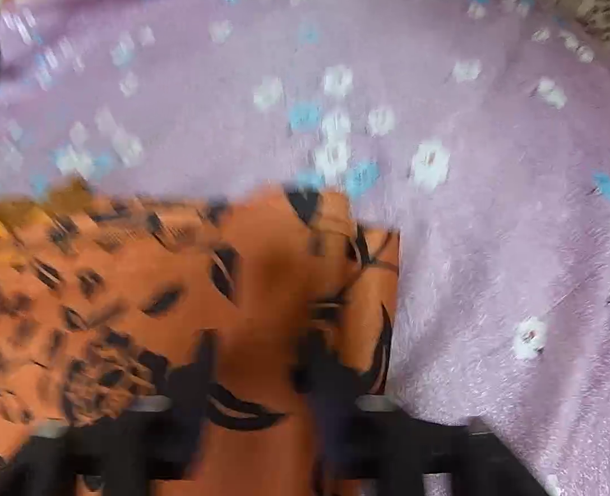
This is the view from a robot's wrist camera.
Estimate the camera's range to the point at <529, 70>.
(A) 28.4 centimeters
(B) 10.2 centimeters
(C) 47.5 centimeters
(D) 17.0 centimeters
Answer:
D
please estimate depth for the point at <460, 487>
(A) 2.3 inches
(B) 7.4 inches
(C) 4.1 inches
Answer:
A
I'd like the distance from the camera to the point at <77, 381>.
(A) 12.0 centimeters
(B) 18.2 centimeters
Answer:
A
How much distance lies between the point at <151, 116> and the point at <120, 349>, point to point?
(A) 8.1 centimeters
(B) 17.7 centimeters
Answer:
B
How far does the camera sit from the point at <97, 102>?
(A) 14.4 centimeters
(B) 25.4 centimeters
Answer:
B
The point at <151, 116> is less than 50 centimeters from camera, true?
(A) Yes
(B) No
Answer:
A
